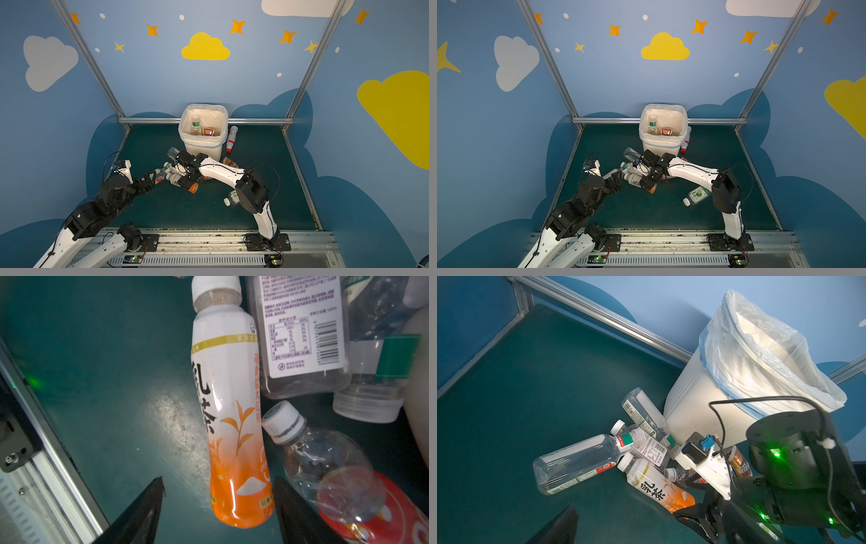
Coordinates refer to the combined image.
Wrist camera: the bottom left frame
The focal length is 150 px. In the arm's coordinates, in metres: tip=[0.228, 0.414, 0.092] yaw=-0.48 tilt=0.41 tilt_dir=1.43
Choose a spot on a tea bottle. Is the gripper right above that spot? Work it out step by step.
Tea bottle: pixel (232, 414)
Going straight down, the gripper lands at: (218, 465)
Offset right in the image ~ 0.011 m
Offset up in the image ~ 0.038 m
Image right, in the arm's axes = (cos(yaw), sin(yaw)) = (cos(-0.48), sin(-0.48)) = (0.887, -0.462)
Image up, in the arm's axes = (-sin(yaw), cos(yaw)) = (0.462, 0.887)
Move = offset right * image right + offset up * image up = 0.011 * (0.887, -0.462) + 0.038 * (0.462, 0.887) = (0.027, 0.029) m
New position = tip + move = (0.228, 0.414) + (0.027, 0.029) = (0.255, 0.443) m
Distance to move = sqrt(0.027**2 + 0.029**2) = 0.040 m
Lined up (within 0.02 m)? 0.040 >= 0.02, so no
